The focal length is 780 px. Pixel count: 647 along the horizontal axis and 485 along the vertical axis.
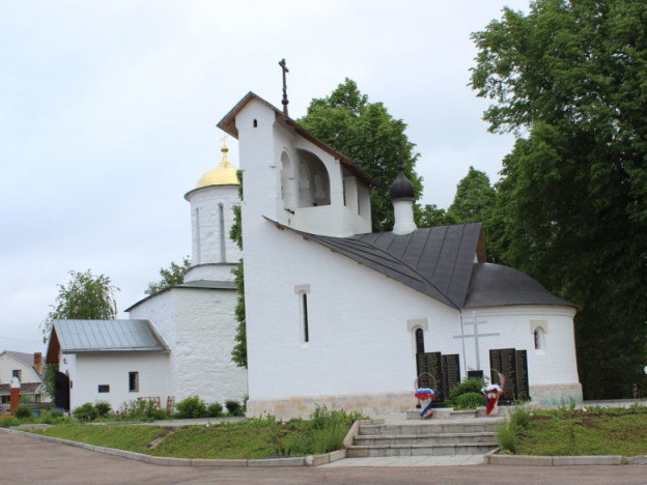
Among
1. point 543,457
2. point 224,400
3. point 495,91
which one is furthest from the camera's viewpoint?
point 224,400

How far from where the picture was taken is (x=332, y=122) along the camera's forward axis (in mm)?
33008

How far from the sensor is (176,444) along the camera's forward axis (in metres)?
16.3

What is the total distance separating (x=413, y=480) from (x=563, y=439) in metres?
3.28

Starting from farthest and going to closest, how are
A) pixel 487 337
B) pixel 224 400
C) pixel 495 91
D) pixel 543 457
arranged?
1. pixel 224 400
2. pixel 495 91
3. pixel 487 337
4. pixel 543 457

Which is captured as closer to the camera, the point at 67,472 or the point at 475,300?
the point at 67,472

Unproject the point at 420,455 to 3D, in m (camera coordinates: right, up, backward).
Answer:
(1.76, -3.86, -14.06)

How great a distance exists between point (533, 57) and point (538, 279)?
7643 mm

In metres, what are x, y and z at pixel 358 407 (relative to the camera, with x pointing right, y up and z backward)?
(1.03, -4.91, -23.03)

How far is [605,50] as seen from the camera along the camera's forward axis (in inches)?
951

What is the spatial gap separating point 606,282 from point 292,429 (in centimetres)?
1393

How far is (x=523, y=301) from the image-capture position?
882 inches

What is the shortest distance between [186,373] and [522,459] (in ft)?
75.5

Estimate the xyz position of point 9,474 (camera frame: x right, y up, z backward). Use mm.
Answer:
(-5528, -4084, -13657)

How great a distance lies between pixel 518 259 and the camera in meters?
27.6

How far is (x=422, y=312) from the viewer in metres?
22.7

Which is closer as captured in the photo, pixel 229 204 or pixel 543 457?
pixel 543 457

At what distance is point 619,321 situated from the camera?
88.9 feet

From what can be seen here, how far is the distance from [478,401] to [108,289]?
38.1 m

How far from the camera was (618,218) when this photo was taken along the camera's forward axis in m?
24.8

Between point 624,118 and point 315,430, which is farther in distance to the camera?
point 624,118

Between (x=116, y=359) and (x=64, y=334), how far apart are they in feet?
8.78

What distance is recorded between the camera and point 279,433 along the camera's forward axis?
1548 cm
